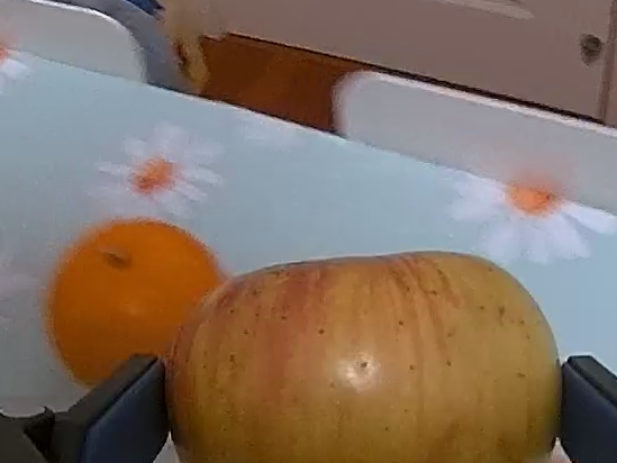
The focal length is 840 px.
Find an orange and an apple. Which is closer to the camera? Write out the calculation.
Orange: pixel (121, 294), depth ≈ 24.2 cm
Apple: pixel (363, 412), depth ≈ 10.8 cm
Comparison: 10.8 < 24.2
Closer to the camera: apple
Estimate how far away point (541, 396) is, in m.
0.12
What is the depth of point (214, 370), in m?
0.12
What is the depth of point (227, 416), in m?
0.11
